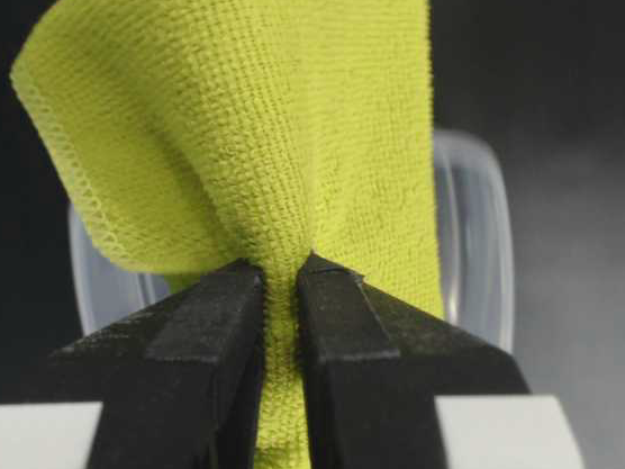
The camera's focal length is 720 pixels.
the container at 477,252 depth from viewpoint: 38.9 centimetres
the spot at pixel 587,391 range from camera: 44.1 centimetres
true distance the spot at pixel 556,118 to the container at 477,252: 8.6 centimetres
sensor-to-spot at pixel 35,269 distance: 39.2 centimetres
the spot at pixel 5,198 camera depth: 38.3 centimetres
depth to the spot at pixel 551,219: 41.2 centimetres
